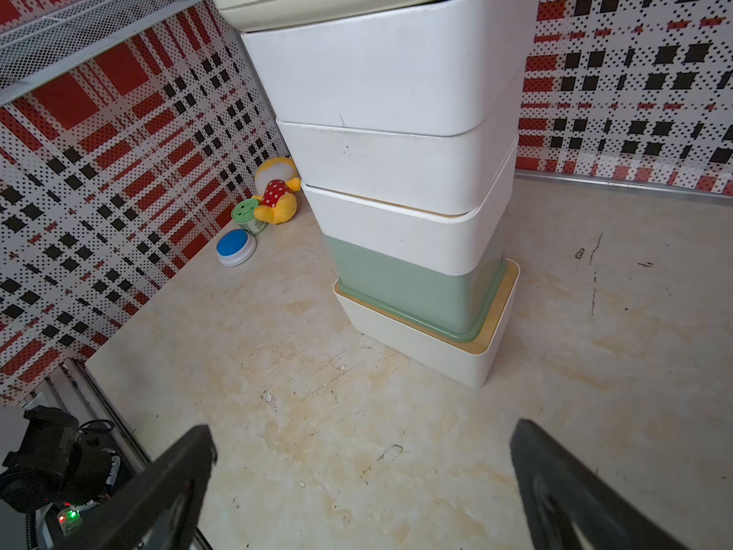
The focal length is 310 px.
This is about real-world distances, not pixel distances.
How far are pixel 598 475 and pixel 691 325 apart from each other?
0.214 metres

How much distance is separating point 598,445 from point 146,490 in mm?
418

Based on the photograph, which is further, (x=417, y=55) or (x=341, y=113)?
(x=341, y=113)

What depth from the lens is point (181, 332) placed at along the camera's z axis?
0.589 m

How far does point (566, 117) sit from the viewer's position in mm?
550

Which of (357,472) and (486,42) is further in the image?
(357,472)

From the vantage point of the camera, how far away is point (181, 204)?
0.731m

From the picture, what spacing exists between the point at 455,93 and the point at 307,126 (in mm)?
124

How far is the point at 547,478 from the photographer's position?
8.4 centimetres

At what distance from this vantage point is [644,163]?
0.540m

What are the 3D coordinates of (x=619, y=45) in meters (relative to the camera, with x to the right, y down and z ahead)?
(0.361, -0.307, 0.450)

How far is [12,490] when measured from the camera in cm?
32.8

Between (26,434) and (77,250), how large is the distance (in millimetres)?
376

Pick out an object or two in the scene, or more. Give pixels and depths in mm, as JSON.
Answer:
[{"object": "plush toy", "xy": [276, 190], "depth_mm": 691}, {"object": "mint box", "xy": [412, 290], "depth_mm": 322}, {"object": "bottom box", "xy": [426, 352], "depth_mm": 389}]

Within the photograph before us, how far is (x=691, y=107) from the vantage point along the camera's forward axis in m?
0.459

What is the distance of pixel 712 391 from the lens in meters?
0.343

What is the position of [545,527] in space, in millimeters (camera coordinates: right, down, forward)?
(48, 64, 86)

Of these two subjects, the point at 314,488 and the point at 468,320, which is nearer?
the point at 468,320
